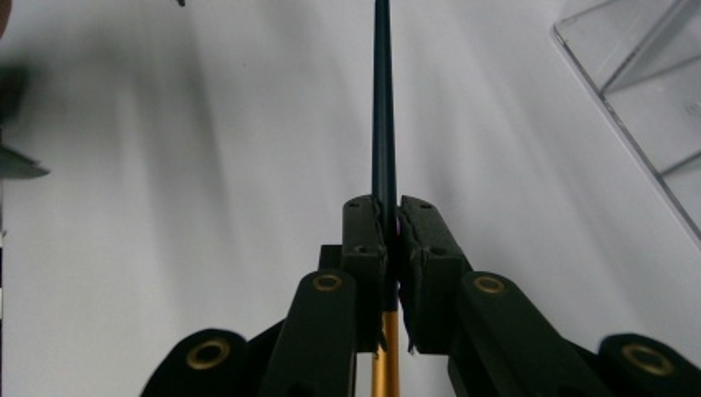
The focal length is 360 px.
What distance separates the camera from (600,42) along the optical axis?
14.6cm

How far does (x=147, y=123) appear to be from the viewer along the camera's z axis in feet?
0.633

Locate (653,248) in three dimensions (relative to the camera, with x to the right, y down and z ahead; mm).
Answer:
(114, 18, 133)

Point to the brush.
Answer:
(382, 100)

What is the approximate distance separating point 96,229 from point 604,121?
0.242m

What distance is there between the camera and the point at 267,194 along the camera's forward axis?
0.552 feet

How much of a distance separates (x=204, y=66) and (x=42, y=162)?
10.5cm

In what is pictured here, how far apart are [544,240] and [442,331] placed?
89mm

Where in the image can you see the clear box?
(635, 91)

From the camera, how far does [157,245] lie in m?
0.171

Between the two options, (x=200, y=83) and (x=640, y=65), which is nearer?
(x=640, y=65)

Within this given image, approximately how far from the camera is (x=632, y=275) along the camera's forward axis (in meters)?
0.131

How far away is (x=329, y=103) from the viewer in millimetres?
176

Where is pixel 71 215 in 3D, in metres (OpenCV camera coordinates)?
(-0.144, 0.008, 0.184)

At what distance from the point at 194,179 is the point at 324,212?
0.230ft

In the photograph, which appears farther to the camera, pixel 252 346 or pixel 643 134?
pixel 643 134

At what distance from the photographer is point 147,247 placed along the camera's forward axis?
0.563 feet

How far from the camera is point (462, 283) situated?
0.221 ft
